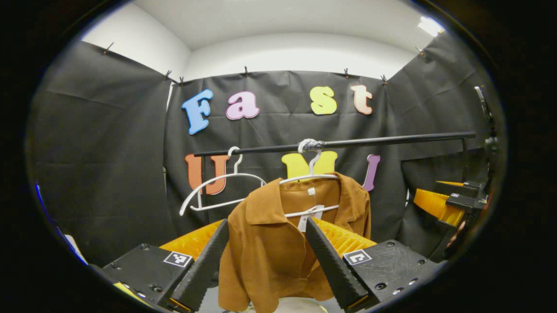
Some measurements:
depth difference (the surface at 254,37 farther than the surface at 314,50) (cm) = 21.7
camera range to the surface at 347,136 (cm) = 89.2
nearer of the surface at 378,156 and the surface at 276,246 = surface at 276,246
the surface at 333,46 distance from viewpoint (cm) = 125.6
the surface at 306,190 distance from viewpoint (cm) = 33.4
